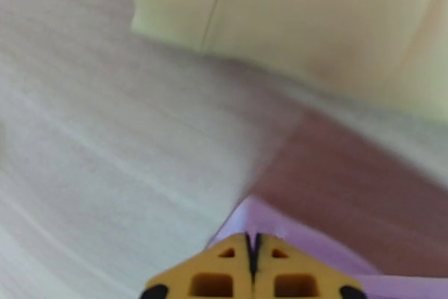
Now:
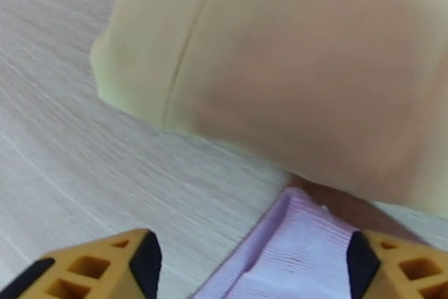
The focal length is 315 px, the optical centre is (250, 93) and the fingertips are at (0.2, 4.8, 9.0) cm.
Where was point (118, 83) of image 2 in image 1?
[161, 8]
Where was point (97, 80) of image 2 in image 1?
[137, 9]
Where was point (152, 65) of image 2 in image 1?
out of view
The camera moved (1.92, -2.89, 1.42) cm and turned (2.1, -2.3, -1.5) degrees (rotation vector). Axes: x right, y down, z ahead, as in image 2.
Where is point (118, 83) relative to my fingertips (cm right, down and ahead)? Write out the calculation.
In image 1: (161, 8)
Lens distortion: too large to triangulate
Depth by eye ≈ 11.3 cm
Right of the camera ≈ -5.1 cm
Down from the camera ≈ -0.4 cm
From the fingertips = (right, down, depth) − fingertips = (-5.1, -0.4, 11.3) − (0.2, 4.8, 9.0) = (-5.3, -5.2, 2.3) cm
Between the fingers? no
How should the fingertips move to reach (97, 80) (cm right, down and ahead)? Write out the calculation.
In image 1: (137, 9)
Lens distortion: too large to triangulate
Depth by eye ≈ 11.8 cm
Right of the camera ≈ -6.3 cm
Down from the camera ≈ -0.5 cm
From the fingertips = (right, down, depth) − fingertips = (-6.3, -0.5, 11.8) − (0.2, 4.8, 9.0) = (-6.5, -5.3, 2.8) cm
Between the fingers? no
